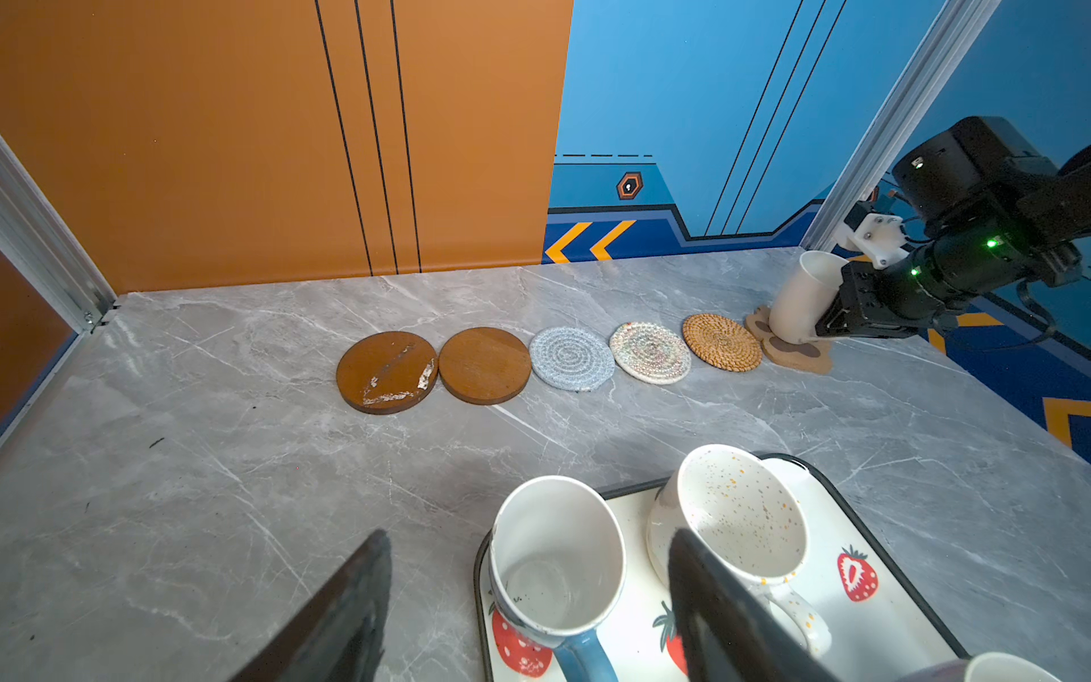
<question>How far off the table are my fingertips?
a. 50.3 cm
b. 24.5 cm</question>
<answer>b.</answer>
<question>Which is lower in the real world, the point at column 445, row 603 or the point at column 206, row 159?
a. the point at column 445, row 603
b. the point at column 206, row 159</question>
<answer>a.</answer>
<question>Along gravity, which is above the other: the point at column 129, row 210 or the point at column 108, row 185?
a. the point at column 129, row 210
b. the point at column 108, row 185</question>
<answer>b.</answer>
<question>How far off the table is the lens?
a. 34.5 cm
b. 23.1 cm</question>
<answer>a.</answer>
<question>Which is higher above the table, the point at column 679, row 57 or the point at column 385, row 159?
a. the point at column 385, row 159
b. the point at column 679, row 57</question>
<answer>b.</answer>
